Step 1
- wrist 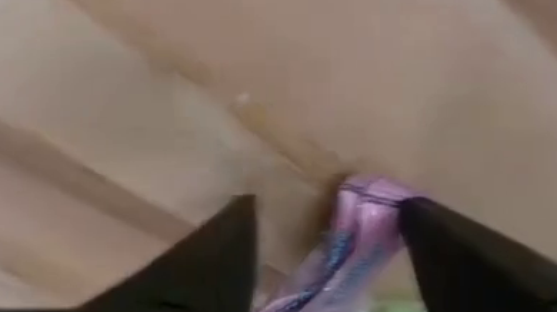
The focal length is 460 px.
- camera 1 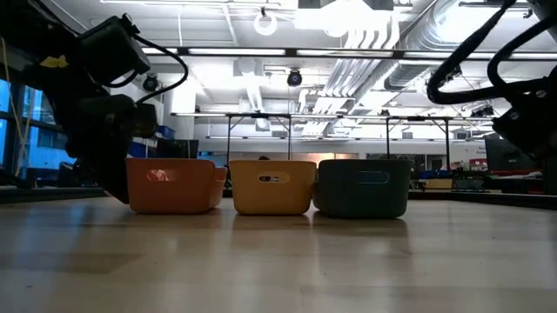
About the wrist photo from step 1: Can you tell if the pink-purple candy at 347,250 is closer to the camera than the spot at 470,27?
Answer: Nope
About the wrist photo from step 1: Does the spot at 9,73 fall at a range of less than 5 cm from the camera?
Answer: Nope
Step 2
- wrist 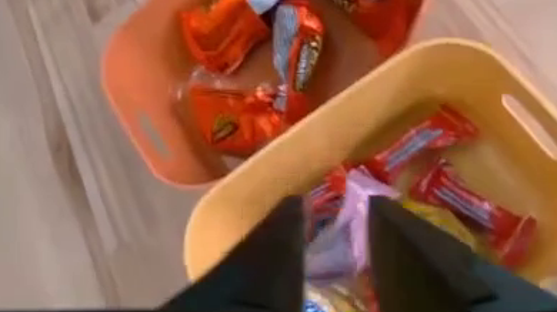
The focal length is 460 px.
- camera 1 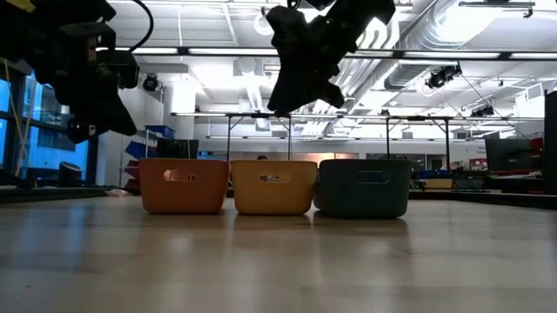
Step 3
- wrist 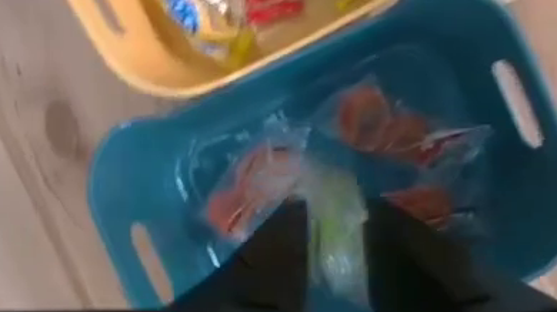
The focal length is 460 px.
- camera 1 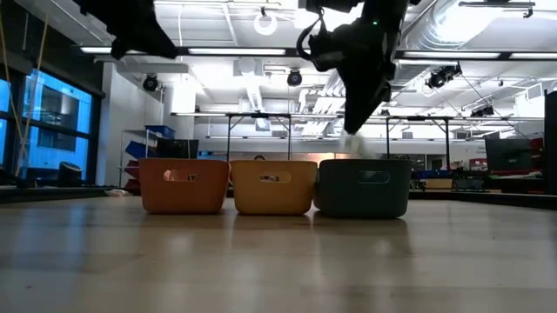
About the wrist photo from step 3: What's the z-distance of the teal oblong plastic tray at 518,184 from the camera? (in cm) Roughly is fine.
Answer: Around 17 cm
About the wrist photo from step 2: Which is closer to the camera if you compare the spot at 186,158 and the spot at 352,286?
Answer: The spot at 352,286
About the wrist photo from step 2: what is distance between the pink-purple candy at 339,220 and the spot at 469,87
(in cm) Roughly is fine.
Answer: Around 8 cm
